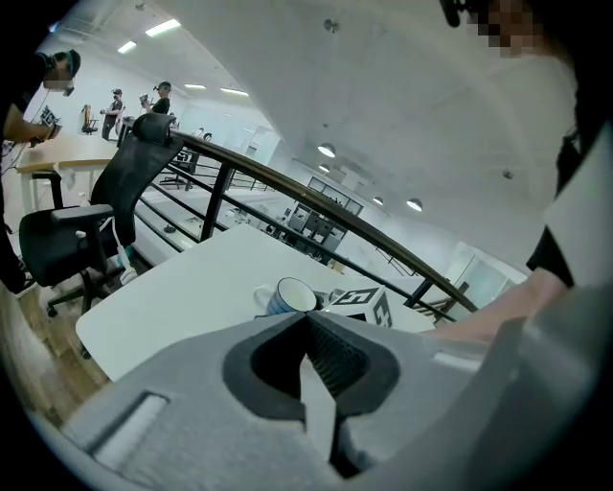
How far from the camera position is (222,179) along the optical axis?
67.0 centimetres

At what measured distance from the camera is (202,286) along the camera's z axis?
25.0 centimetres

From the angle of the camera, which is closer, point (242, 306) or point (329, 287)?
point (242, 306)

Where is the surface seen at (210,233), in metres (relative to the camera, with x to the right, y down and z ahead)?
(-0.590, -0.064, 0.792)

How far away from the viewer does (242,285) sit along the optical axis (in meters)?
0.315

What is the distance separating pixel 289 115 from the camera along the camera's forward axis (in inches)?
123.30

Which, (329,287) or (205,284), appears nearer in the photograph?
(205,284)

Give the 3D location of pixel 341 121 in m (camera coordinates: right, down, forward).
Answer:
(0.954, -3.364, 3.214)

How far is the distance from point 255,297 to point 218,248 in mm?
181

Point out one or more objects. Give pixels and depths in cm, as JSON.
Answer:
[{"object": "cup", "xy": [288, 294], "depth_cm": 25.5}]

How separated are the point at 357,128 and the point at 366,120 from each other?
0.439m

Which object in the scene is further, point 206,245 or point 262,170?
point 262,170

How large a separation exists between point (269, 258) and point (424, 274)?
0.866 metres

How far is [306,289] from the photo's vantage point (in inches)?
10.80

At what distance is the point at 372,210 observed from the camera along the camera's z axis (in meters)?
6.922

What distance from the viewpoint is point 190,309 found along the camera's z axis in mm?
198

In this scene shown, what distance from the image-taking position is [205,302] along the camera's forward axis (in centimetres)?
22.7

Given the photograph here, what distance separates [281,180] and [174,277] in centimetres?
56.6
